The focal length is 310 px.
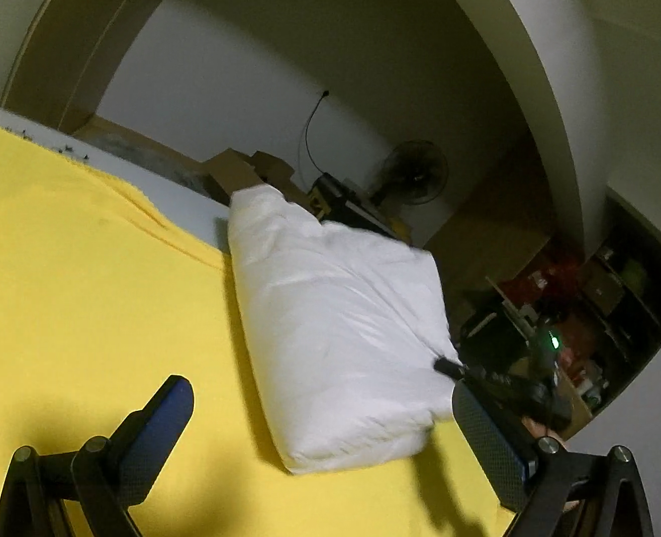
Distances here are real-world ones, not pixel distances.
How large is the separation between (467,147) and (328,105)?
3.928 feet

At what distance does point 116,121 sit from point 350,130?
1.399 m

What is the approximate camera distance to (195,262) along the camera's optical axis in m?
0.420

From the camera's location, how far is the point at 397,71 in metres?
1.619

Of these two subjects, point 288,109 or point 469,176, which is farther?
point 469,176

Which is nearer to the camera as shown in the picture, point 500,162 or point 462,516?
point 462,516

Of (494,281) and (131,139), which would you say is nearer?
(131,139)

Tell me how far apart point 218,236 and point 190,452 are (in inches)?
15.42

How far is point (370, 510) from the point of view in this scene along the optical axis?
0.264 m

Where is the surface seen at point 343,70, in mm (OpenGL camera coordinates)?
(82, 1154, -1534)

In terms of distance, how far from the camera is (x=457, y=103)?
187.3cm

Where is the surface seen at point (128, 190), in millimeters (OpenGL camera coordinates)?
(-320, 130, -407)

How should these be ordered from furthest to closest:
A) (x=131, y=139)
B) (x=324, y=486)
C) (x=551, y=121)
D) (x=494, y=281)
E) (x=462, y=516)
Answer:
(x=494, y=281) > (x=131, y=139) > (x=551, y=121) > (x=462, y=516) > (x=324, y=486)

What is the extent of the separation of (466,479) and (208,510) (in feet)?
1.557

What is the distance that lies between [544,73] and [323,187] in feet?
4.509

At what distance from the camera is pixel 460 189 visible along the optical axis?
241.8 centimetres

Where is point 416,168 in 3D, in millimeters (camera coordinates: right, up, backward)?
(530, 622, -1797)

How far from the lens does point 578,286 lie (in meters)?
1.603

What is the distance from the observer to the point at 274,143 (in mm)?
1706

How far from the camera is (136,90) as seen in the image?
47.17 inches

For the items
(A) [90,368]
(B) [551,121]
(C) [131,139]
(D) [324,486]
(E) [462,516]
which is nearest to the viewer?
(A) [90,368]

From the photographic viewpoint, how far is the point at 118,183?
15.62 inches

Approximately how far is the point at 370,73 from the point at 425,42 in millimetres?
453
